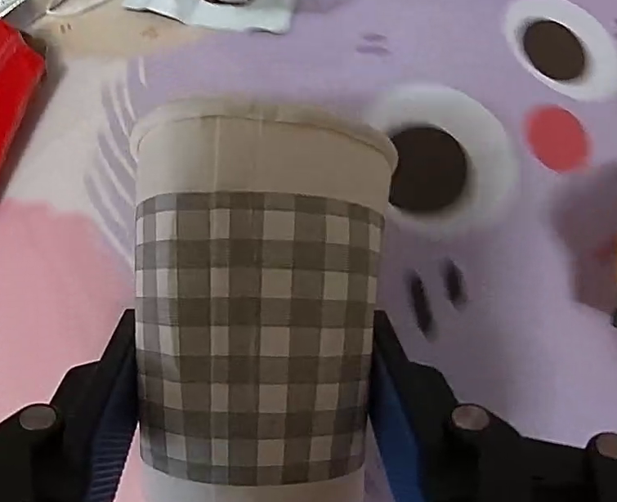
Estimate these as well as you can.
The spot at pixel (361, 154) is how far from the camera? A rough figure will do. Answer in a sentence.
Judging by eye, the spot at pixel (361, 154) is 10 cm from the camera.
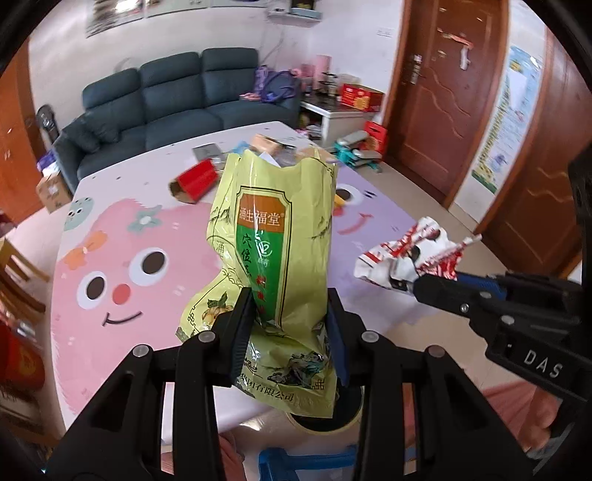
The spot at pixel (182, 398) is how far from the camera? A rough figure will do. Answer in a sentence.
Judging by eye, the spot at pixel (182, 398) is 5 cm from the camera.
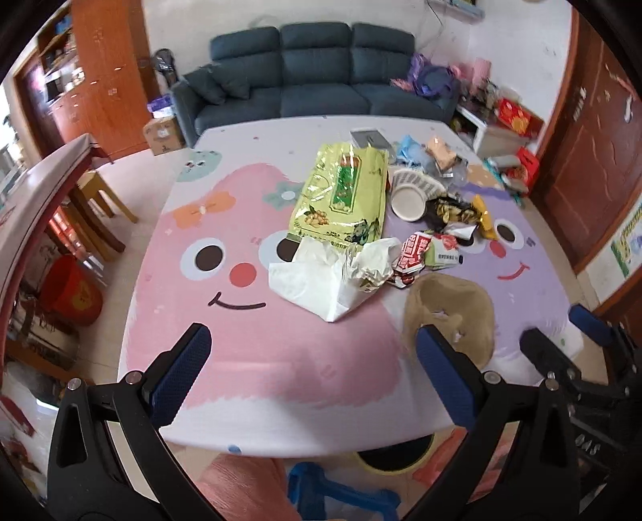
The spot at pixel (210, 312) is how far from the camera? A rough figure will do. Answer in a sentence.
Judging by eye, the spot at pixel (210, 312) is 26 cm from the camera.
